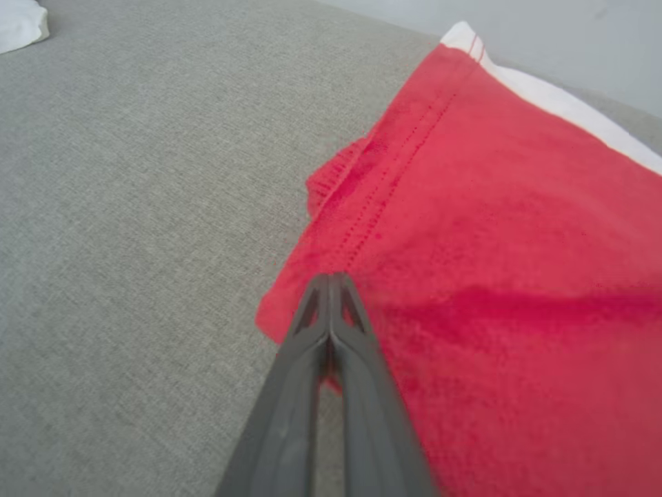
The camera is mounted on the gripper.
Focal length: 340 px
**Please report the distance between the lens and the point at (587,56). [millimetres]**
Maybe 339 millimetres.

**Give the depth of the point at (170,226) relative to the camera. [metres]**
About 0.160 metres from the camera.

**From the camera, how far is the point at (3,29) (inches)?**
Looks like 10.1 inches.

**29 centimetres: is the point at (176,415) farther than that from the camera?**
No

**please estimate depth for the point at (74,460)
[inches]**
It's roughly 4.6 inches from the lens.

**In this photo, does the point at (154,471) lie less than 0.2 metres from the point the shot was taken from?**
Yes

